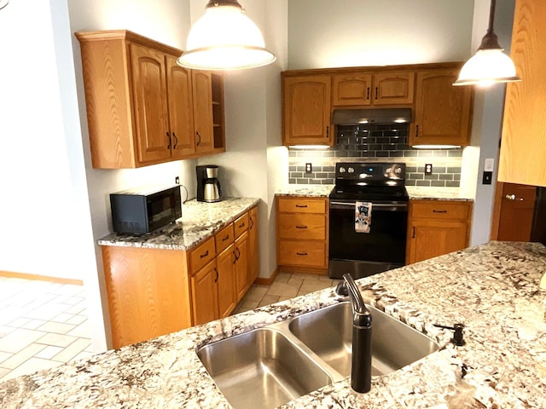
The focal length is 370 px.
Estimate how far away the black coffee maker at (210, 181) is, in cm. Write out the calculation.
Edges: (208, 164), (209, 202)
Physical span: about 36.6 cm
Apparent span = sqrt((209 - 208)^2 + (202 - 164)^2) = 38 px
Distance from the camera = focal length * physical span / apparent span = 370 * 36.6 / 38 = 356.4 cm
